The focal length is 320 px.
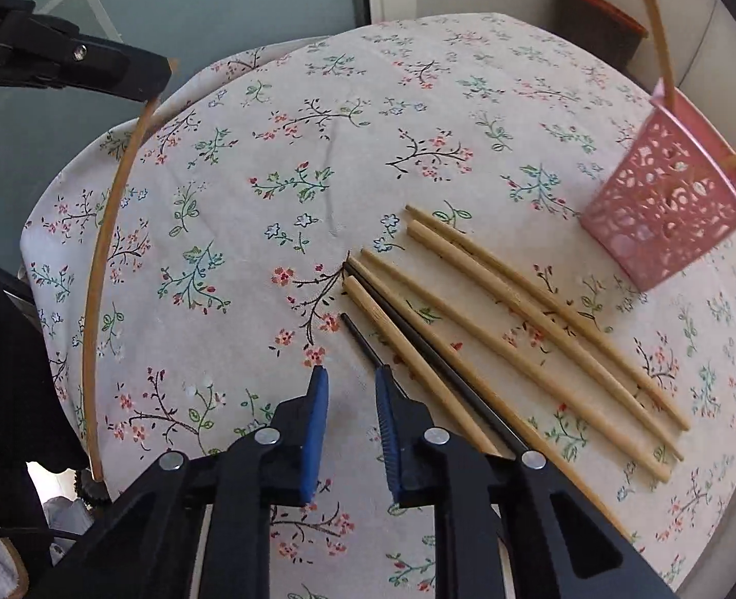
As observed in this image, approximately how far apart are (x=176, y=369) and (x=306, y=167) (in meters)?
0.136

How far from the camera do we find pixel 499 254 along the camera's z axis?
153 millimetres

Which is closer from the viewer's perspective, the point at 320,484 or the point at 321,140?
the point at 320,484

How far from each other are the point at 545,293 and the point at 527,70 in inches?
9.11

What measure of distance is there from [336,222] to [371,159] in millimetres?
49

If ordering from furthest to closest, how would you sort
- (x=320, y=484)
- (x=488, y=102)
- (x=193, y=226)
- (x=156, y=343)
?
(x=488, y=102), (x=193, y=226), (x=156, y=343), (x=320, y=484)

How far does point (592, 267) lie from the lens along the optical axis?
0.491 ft

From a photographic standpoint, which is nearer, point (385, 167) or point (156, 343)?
point (156, 343)

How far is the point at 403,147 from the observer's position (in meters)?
0.178

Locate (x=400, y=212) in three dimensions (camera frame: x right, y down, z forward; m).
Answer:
(0.018, -0.046, 0.163)

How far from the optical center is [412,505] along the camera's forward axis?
0.067 m

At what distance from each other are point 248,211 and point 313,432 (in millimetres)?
133

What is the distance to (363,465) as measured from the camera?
125mm

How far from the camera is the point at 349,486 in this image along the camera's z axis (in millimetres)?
121

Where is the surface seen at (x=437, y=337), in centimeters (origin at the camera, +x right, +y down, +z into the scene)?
(3.1, 1.7, 13.9)

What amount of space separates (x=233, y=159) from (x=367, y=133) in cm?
9.0

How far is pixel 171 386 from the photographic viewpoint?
0.137 m

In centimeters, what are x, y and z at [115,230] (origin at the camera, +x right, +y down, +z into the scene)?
(-18.2, -5.1, 17.2)

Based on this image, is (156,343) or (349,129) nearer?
(156,343)

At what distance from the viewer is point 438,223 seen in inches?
6.22

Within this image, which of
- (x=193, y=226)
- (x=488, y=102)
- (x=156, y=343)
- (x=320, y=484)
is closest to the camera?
(x=320, y=484)

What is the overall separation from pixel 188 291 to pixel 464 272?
0.476 ft

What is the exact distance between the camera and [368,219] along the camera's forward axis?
162 mm
